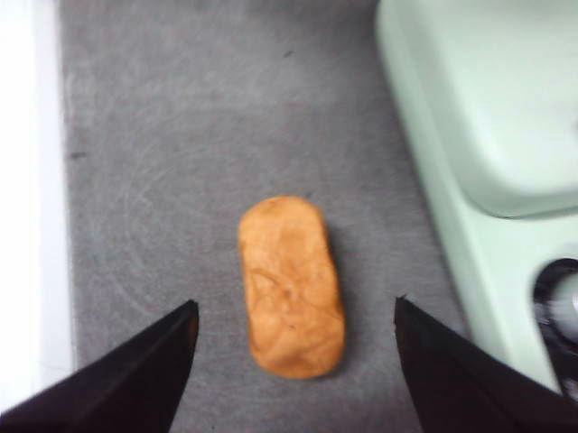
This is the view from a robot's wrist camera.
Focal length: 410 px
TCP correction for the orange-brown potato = left by 0.00 meters; down by 0.04 meters
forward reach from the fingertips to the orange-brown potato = 0.06 meters
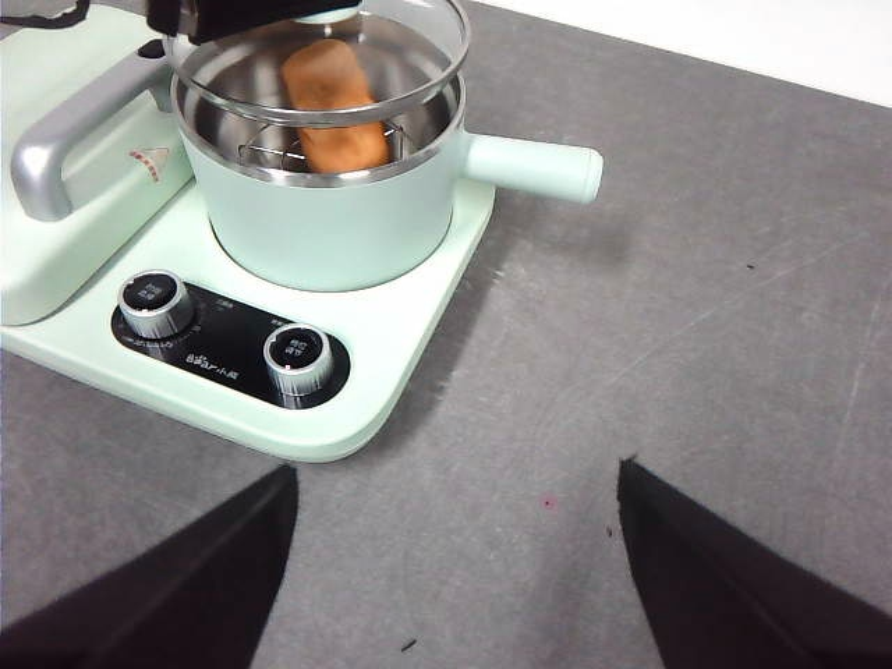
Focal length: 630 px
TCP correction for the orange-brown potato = left by 0.08 meters; up by 0.08 meters
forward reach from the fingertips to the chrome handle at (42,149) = 0.23 meters
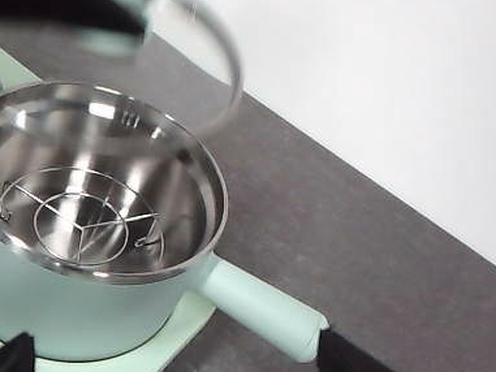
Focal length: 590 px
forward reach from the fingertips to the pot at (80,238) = 0.24 meters
